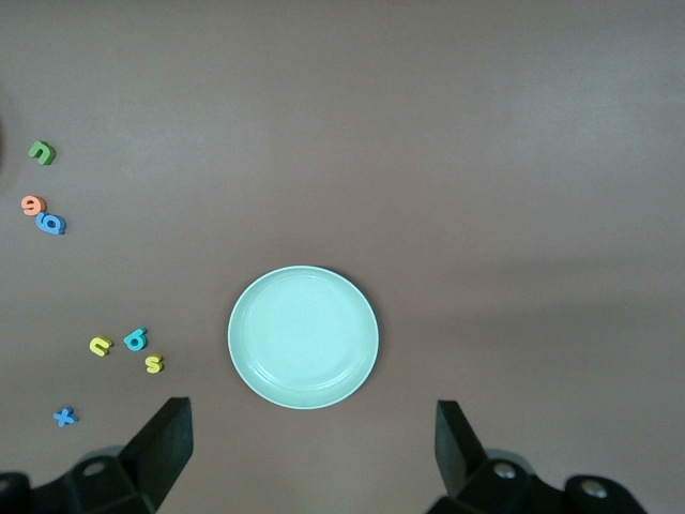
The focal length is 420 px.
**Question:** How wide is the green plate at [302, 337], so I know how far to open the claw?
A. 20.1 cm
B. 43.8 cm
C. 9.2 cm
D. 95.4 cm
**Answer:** A.

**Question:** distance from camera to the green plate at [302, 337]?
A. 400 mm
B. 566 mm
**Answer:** B.

